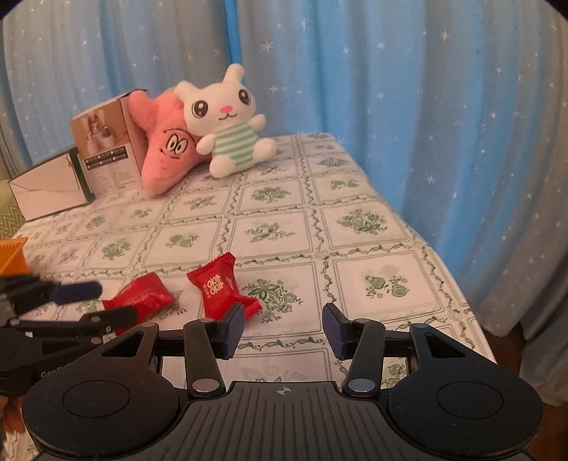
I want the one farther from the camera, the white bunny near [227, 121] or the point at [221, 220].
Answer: white bunny near [227, 121]
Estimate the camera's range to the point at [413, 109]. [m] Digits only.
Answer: 0.525
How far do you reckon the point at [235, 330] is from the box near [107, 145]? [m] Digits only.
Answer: 0.474
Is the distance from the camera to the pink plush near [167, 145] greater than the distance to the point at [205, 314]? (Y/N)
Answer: Y.
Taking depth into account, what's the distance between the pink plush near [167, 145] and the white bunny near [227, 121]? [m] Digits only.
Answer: 0.122
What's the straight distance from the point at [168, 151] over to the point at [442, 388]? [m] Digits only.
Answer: 0.466
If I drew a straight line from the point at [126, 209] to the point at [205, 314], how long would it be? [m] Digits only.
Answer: 0.289
